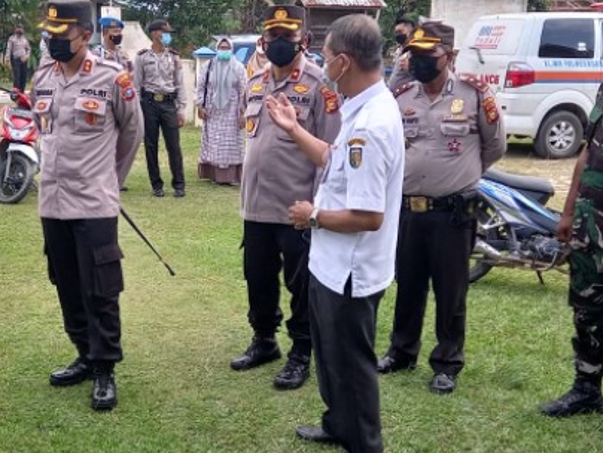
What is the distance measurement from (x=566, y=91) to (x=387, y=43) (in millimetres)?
12296

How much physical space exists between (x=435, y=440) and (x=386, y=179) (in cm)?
124

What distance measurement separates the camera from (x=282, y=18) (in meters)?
4.09

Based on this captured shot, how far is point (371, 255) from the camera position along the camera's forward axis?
10.3 feet

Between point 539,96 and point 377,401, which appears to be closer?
point 377,401

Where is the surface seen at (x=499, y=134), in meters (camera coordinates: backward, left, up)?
(-4.30, -0.89, 0.42)

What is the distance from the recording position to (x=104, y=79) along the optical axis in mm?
3890

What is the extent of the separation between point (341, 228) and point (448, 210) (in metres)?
1.29

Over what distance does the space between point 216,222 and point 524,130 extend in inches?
198

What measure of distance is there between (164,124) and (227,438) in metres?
5.92

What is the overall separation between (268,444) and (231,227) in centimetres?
412

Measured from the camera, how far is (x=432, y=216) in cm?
426

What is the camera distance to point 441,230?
424 cm

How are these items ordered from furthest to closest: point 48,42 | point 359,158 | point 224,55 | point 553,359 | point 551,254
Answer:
point 224,55, point 551,254, point 553,359, point 48,42, point 359,158

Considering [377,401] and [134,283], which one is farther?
[134,283]

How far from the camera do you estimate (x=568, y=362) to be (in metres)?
4.74

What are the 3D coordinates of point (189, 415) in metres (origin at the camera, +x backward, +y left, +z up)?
(-3.90, 0.48, -0.81)

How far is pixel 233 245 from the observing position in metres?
6.99

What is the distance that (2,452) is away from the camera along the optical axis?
3.44 meters

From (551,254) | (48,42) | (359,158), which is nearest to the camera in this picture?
(359,158)

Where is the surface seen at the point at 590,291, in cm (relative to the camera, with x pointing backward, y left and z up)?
(-390, -116, -26)

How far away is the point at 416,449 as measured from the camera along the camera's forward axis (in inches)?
144

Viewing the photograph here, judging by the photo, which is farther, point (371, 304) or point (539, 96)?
point (539, 96)
